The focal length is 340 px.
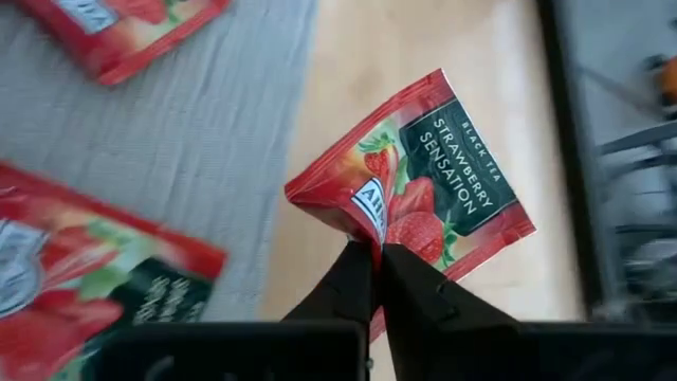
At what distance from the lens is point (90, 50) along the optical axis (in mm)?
125

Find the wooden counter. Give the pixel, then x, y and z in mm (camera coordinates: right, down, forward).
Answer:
(423,53), at (54, -91, 226)

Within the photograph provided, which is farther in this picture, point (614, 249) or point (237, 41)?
point (614, 249)

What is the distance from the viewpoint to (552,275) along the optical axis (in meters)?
0.241

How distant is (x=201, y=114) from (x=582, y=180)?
10.93 inches

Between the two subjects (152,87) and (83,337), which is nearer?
(83,337)

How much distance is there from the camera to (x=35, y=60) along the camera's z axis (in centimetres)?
12.0

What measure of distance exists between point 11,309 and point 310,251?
101 millimetres

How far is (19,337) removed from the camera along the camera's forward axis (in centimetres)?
10.1

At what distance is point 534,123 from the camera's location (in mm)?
273

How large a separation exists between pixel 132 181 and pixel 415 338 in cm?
11.4

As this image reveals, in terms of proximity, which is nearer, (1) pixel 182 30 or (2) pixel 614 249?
(1) pixel 182 30

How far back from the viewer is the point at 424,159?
0.122 m

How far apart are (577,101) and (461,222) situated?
0.233 meters

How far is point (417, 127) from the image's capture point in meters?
0.123

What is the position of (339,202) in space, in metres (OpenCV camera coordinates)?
(-0.001, 0.003, 0.096)

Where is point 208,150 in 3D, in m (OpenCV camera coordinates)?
(-0.056, -0.017, 0.143)

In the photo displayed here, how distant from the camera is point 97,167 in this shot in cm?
12.2
